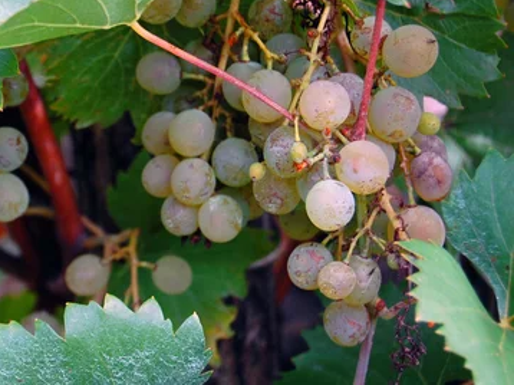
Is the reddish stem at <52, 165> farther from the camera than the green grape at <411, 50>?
Yes.
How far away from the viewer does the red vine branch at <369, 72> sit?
33.2 centimetres.
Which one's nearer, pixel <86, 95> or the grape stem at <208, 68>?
The grape stem at <208, 68>.
